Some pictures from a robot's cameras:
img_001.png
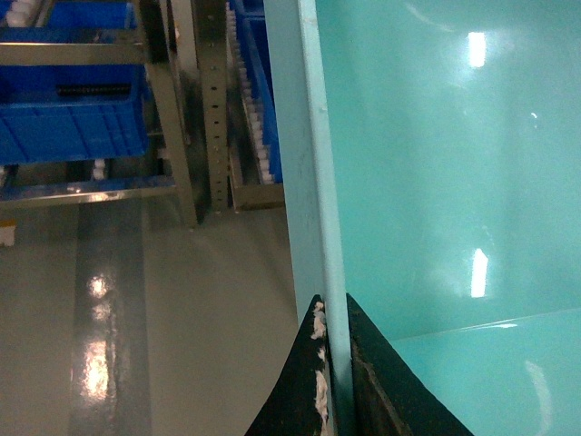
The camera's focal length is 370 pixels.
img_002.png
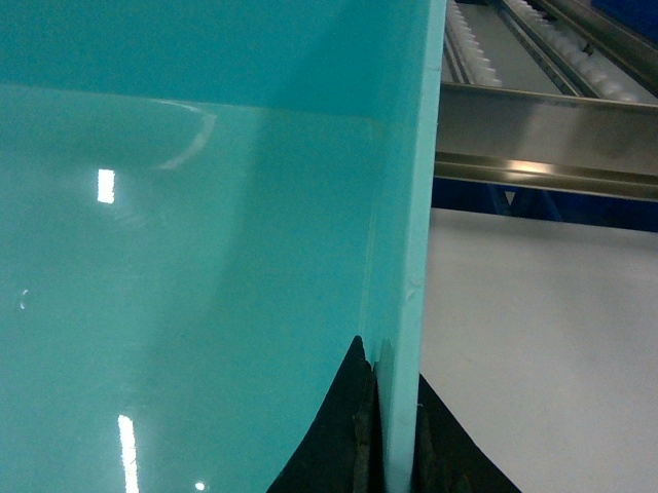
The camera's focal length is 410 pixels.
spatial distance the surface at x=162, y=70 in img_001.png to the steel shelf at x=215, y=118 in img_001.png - 17.8 cm
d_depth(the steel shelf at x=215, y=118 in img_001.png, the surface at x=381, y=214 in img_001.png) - 60.9 cm
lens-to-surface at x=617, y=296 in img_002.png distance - 42.5 cm
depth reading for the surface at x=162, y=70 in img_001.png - 63.3 cm
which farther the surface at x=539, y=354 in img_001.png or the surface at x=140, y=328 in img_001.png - the surface at x=140, y=328 in img_001.png
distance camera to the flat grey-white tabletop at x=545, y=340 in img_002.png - 40.3 cm
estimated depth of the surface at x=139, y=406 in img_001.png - 87.0 cm
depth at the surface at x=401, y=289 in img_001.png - 18.9 cm
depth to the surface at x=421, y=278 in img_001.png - 19.1 cm
